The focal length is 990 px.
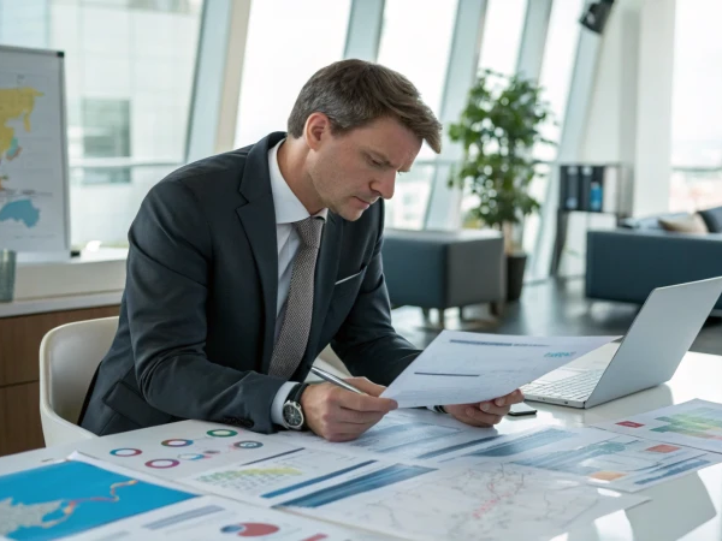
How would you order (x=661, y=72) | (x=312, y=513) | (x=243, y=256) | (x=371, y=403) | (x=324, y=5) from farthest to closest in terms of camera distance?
(x=661, y=72) > (x=324, y=5) > (x=243, y=256) > (x=371, y=403) > (x=312, y=513)

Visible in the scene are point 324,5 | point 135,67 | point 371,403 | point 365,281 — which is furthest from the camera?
point 324,5

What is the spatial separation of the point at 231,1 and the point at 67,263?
3118mm

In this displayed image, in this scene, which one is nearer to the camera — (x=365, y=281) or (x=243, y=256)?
(x=243, y=256)

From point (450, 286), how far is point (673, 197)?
4709mm

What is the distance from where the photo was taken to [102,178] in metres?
6.41

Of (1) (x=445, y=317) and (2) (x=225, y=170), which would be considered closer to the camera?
(2) (x=225, y=170)

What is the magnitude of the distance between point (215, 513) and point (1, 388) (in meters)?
2.77

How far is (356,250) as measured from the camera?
219 cm

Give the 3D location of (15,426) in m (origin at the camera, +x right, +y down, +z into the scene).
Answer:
(-1.31, 0.59, 3.80)

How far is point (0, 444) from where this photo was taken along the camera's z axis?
374 cm

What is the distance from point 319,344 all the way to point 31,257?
7.67 ft

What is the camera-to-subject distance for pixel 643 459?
1496mm

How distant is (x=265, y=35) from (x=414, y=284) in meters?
2.16

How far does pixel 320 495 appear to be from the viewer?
4.28 feet

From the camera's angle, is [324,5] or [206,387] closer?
[206,387]

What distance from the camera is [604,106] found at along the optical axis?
10945mm

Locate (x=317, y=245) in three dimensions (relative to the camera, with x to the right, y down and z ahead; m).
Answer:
(-0.09, -0.05, 2.08)

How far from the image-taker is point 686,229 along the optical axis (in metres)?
8.25

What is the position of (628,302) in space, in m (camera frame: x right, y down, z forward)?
(2.25, 0.27, 8.21)

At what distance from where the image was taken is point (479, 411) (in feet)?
5.68

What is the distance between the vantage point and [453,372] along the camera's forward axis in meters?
1.54

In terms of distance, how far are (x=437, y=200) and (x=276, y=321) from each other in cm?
775
